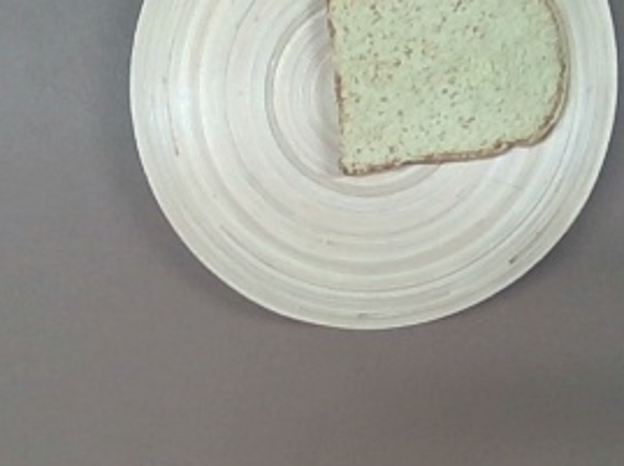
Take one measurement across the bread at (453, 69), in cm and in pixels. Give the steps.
Actual span ≈ 14.1 cm
Edges: (335, 83), (566, 57)
Span in pixels = √((566 - 335)² + (83 - 57)²) = 232 px
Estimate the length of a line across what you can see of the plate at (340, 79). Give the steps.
Actual span ≈ 29.9 cm
Edges: (131, 79), (615, 79)
Span in pixels = 615 - 131 = 484 px
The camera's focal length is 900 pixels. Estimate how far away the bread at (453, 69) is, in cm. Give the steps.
Depth = focal length · actual span / span in pixels = 900 · 14.1 / 232 = 54.7 cm
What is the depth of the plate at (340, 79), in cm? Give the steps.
Depth = focal length · actual span / span in pixels = 900 · 29.9 / 484 = 55.6 cm
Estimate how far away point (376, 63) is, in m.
0.564
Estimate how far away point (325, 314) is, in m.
0.602
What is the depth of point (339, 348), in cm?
63.7
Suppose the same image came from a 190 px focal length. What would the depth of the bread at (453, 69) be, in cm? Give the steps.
Depth = focal length · actual span / span in pixels = 190 · 14.1 / 232 = 11.5 cm
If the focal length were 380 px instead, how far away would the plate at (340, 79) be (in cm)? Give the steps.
Depth = focal length · actual span / span in pixels = 380 · 29.9 / 484 = 23.5 cm
